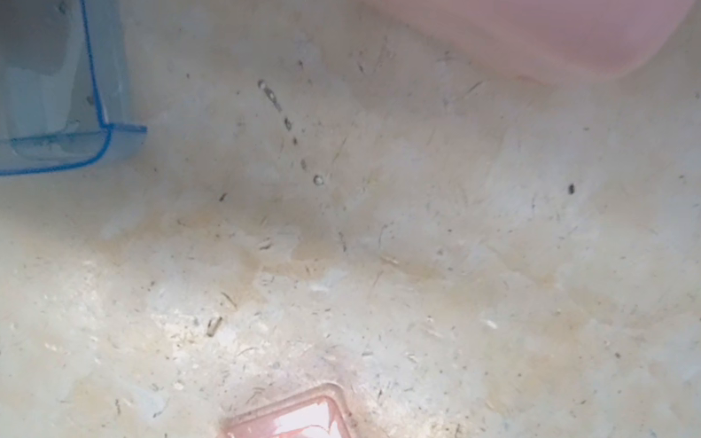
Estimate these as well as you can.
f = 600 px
Depth estimate for the point at x=268, y=395, please.
(A) 14.1 inches (B) 8.2 inches

B

Along the viewing direction, how far away is the point at x=486, y=137?
(A) 4.7 inches (B) 11.4 inches (C) 7.3 inches

C

Find the depth of the point at x=457, y=3.
(A) 4.5 inches (B) 2.3 inches

A

Would the point at x=270, y=170 be more than 10 inches from the camera in this shot?
(A) No (B) Yes

A

What's the camera depth reading for the point at x=94, y=200?
(A) 7.8 inches (B) 13.3 inches

A

camera to the point at x=516, y=178 distance pls
(A) 0.8 inches (B) 7.4 inches (C) 1.7 inches (D) 3.5 inches

B

